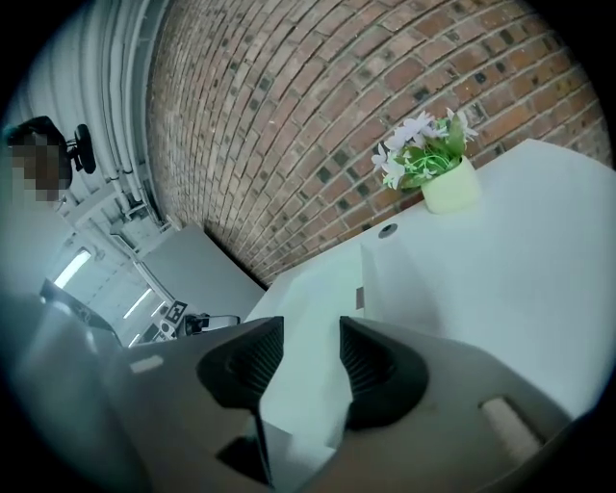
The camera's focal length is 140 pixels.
Please tell me the depth of pixel 353,153 as seen from the camera. Use a full sentence. -> The depth at pixel 353,153 is 361 millimeters.
From where this photo was taken, how far away is pixel 267,158? Use a full sentence. -> Pixel 267,158 appears at a camera distance of 485 millimeters.
From where the camera sits, does pixel 354,167 lie nearer than pixel 269,153? Yes or no? -> Yes
